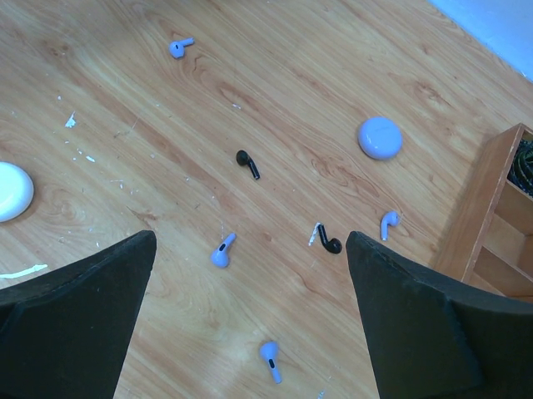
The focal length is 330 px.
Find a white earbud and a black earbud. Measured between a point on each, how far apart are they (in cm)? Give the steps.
White earbud: pixel (391, 218), depth ≈ 33.4 cm
Black earbud: pixel (331, 245), depth ≈ 31.4 cm
Gap in the image plane ≈ 7.1 cm
Depth gap = 33.4 - 31.4 = 2.0 cm
Straight-line distance = √(gap in the image plane² + depth gap²) = √(7.1² + 2.0²) = 7.4 cm
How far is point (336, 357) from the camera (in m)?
0.287
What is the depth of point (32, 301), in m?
0.072
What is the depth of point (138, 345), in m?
0.255
